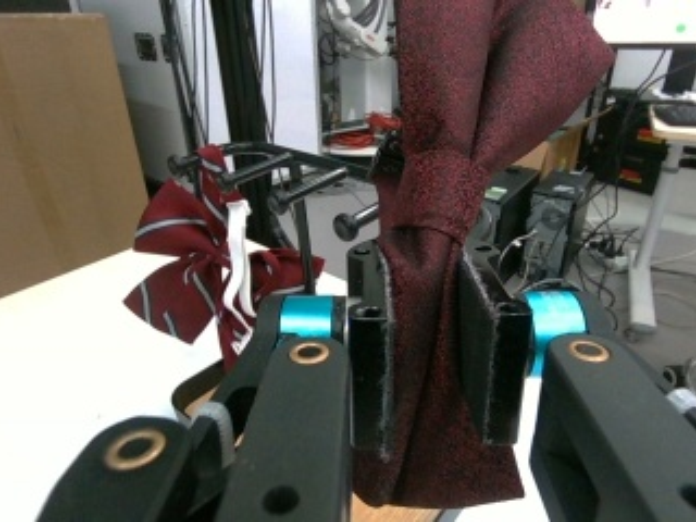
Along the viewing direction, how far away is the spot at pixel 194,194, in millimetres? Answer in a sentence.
The estimated depth of the spot at pixel 194,194 from the camera is 329 millimetres.
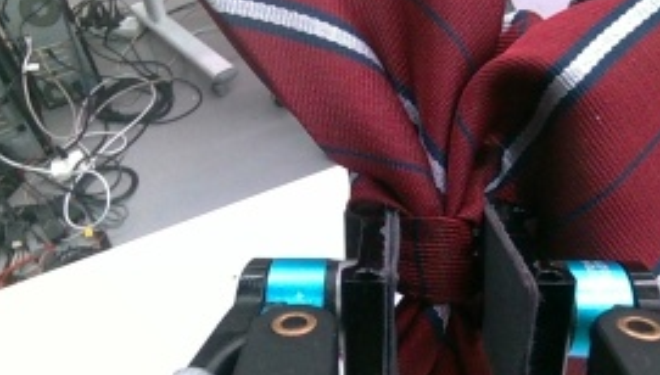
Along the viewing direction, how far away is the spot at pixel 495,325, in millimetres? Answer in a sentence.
The estimated depth of the spot at pixel 495,325 from the camera is 83 millimetres.
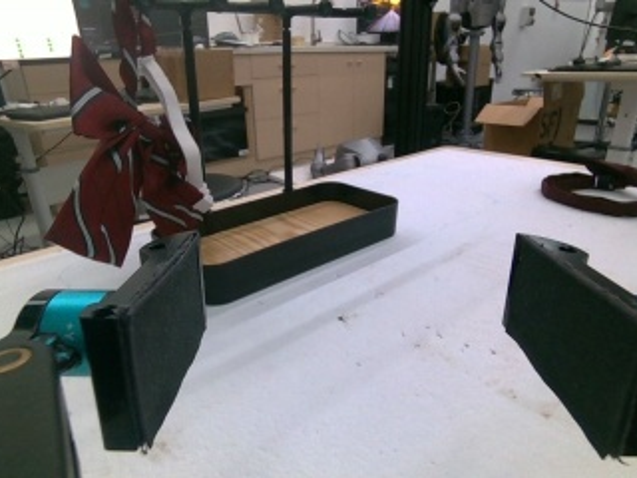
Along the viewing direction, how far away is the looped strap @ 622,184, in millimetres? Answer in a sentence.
The estimated depth of the looped strap @ 622,184 from the camera is 483 millimetres.
